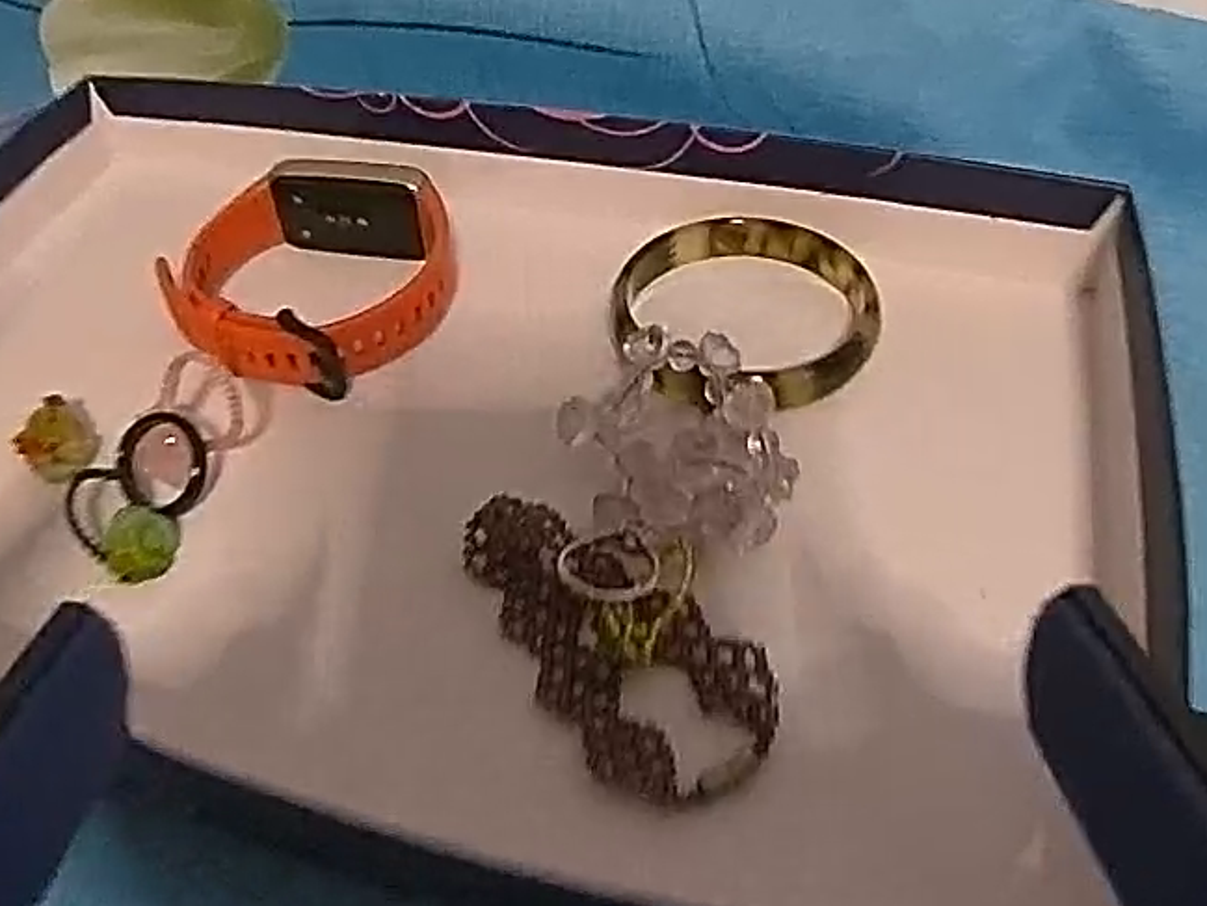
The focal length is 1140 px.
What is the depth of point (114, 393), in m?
0.25
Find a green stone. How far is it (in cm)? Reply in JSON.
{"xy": [134, 542], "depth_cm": 20.8}
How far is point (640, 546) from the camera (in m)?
0.21
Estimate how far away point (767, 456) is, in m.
0.21
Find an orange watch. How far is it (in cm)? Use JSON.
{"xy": [320, 207], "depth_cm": 28.2}
